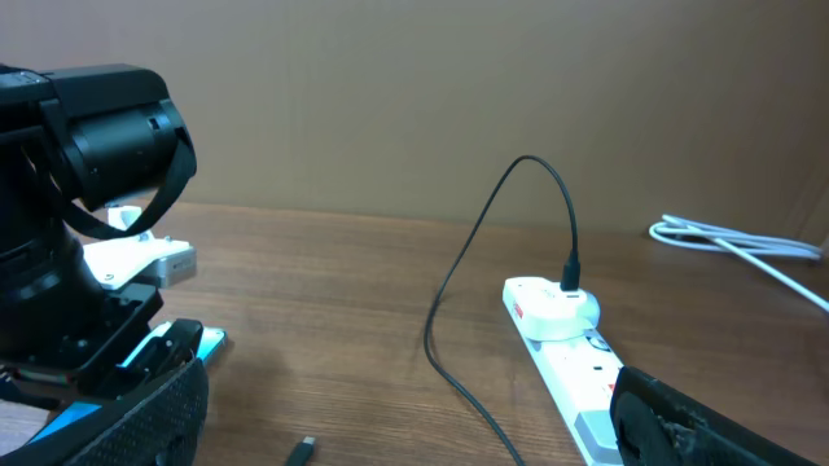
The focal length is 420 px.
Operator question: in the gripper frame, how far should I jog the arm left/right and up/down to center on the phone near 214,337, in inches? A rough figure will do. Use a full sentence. It's 7 inches left and 7 inches down in the gripper's frame.
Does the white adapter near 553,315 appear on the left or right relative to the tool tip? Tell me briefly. Going by the photo, right.
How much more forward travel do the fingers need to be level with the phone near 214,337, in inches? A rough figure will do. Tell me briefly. Looks like 9 inches.
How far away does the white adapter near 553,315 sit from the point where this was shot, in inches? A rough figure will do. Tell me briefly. Close to 14 inches.
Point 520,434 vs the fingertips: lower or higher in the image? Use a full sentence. Point 520,434 is lower in the image.
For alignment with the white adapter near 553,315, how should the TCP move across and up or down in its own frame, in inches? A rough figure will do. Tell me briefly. Move the gripper 5 inches right and 5 inches down.
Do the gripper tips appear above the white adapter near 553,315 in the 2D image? No.
